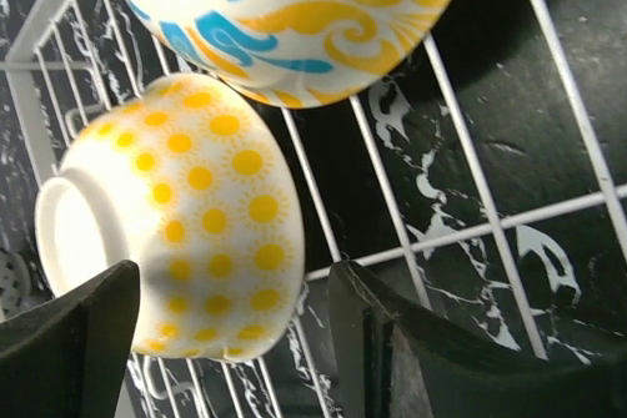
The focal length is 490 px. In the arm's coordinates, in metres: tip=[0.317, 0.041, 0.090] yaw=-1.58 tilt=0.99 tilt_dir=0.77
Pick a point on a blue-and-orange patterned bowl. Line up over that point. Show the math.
Blue-and-orange patterned bowl: at (297, 4)
Spot straight below the gripper: (270, 257)
Gap right in the image ~ 0.028 m
Gap up in the image ~ 0.072 m
Image right, in the arm's axes = (cos(yaw), sin(yaw)) = (cos(-1.58), sin(-1.58)) = (-0.009, -1.000)
Image up, in the arm's axes = (-sin(yaw), cos(yaw)) = (1.000, -0.009)
Move = gap right * image right + gap up * image up = 0.028 * (-0.009, -1.000) + 0.072 * (1.000, -0.009) = (0.072, -0.029) m
Goal = tip + move = (0.317, 0.041) + (0.072, -0.029) = (0.389, 0.012) m
Length of the move = sqrt(0.072**2 + (-0.029)**2) = 0.078 m
Lined up already (within 0.02 m)? 0.078 >= 0.02, so no
